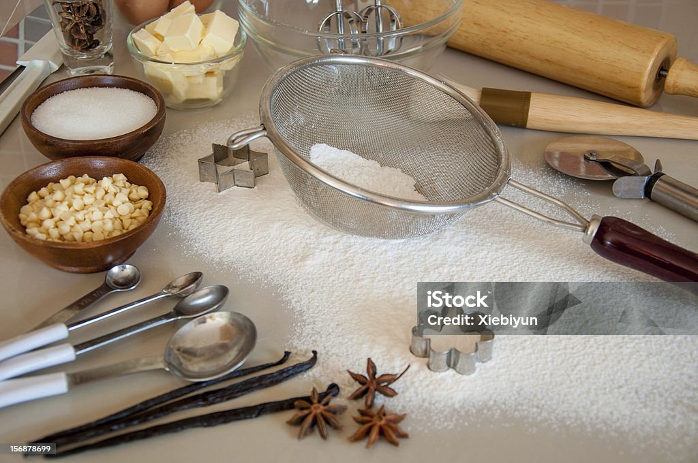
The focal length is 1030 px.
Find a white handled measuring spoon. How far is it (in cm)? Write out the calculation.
Position in the image: (108, 287)
Edges: (35, 329), (137, 269)
Apparent size = sqrt((137 - 35)^2 + (329 - 269)^2) = 118 px
Physical size: about 7.1 cm
Distance = focal length * physical size / apparent size = 1030 * 7.1 / 118 = 62.0 cm
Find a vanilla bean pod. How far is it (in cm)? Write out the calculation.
Position in the image: (193, 401)
Edges: (48, 440), (314, 363)
Apparent size = sqrt((314 - 48)^2 + (440 - 363)^2) = 277 px
Physical size: about 15.1 cm
Distance = focal length * physical size / apparent size = 1030 * 15.1 / 277 = 56.1 cm
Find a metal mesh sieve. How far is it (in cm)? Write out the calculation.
Position in the image: (382, 137)
Edges: (261, 99), (504, 183)
Apparent size = sqrt((504 - 261)^2 + (183 - 99)^2) = 257 px
Physical size: about 17.7 cm
Distance = focal length * physical size / apparent size = 1030 * 17.7 / 257 = 70.9 cm
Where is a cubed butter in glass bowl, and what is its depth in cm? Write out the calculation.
Position in the image: (189, 56)
Edges: (126, 45), (238, 63)
Apparent size = sqrt((238 - 126)^2 + (63 - 45)^2) = 113 px
Physical size: about 8.3 cm
Distance = focal length * physical size / apparent size = 1030 * 8.3 / 113 = 75.7 cm
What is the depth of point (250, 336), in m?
0.592
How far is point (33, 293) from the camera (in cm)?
62.6
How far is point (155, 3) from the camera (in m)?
0.836
